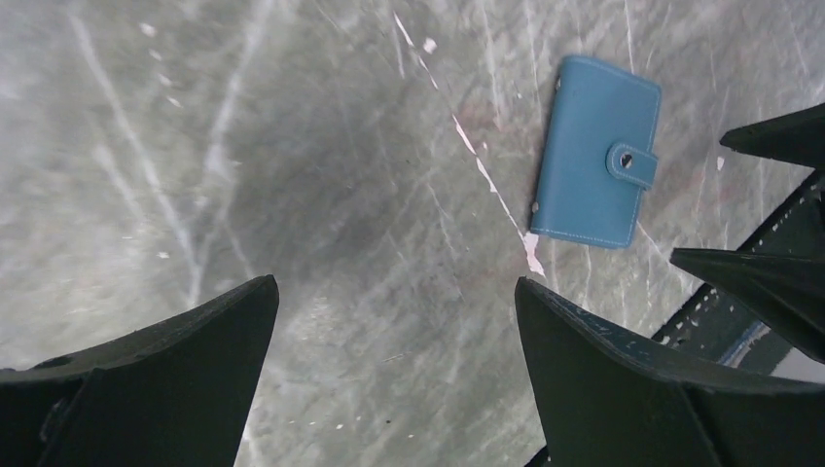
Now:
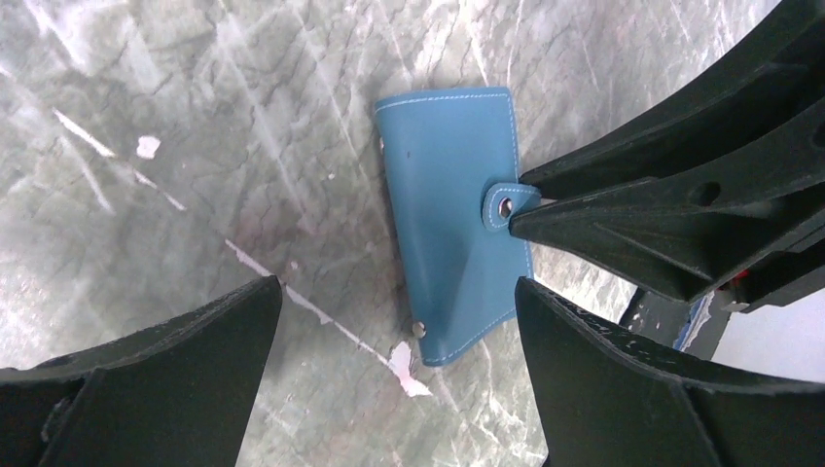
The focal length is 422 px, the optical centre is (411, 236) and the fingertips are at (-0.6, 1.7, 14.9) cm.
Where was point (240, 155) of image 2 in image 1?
[474, 66]
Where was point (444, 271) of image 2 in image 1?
[567, 189]
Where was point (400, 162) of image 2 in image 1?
[565, 100]
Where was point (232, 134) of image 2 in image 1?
[472, 52]
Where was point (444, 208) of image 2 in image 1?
[581, 145]
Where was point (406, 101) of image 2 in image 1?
[585, 62]
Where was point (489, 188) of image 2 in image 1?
[616, 142]
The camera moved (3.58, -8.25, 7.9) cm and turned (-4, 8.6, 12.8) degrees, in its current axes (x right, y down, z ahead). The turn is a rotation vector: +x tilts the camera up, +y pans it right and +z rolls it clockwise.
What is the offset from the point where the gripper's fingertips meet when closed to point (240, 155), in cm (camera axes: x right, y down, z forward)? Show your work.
Same point in image 1: (474, 66)
Lens distortion: small
Corrected for the turn = (474, 66) rotated by (4, -8.6, -12.8) degrees = (368, 29)
Disparity in x = 368 - 240 = 128 px
Pixels from centre = 368 - 411 = -43 px
Depth = (focal length × move right - pixels from centre × move ahead) / disparity = (422 × 3.58 - (-43) × 7.9) / 128 = (1510.76 - (-339.7)) / 128 = 1850.46 / 128 = 14.5 cm
Right of the camera = (x - centre x) × depth / focal length = (240 - 411) × 14.5 / 422 = -5.9 cm
Down from the camera = (y - centre y) × depth / focal length = (155 - 236) × 14.5 / 422 = -2.8 cm
From the fingertips = (right, down, depth) - fingertips = (-5.9, -2.8, 14.5) - (-0.6, 1.7, 14.9) = (-5.3, -4.5, -0.4) cm
Between the fingers? no
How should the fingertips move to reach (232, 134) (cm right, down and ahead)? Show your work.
Same point in image 1: (472, 52)
Lens distortion: small
Corrected for the turn = (472, 52) rotated by (4, -8.6, -12.8) degrees = (363, 14)
Disparity in x = 363 - 232 = 131 px
Pixels from centre = 363 - 411 = -48 px
Depth = (focal length × move right - pixels from centre × move ahead) / disparity = (422 × 3.58 - (-48) × 7.9) / 131 = (1510.76 - (-379.2)) / 131 = 1889.96 / 131 = 14.4 cm
Right of the camera = (x - centre x) × depth / focal length = (232 - 411) × 14.4 / 422 = -6.1 cm
Down from the camera = (y - centre y) × depth / focal length = (134 - 236) × 14.4 / 422 = -3.5 cm
From the fingertips = (right, down, depth) - fingertips = (-6.1, -3.5, 14.4) - (-0.6, 1.7, 14.9) = (-5.5, -5.2, -0.5) cm
Between the fingers? no
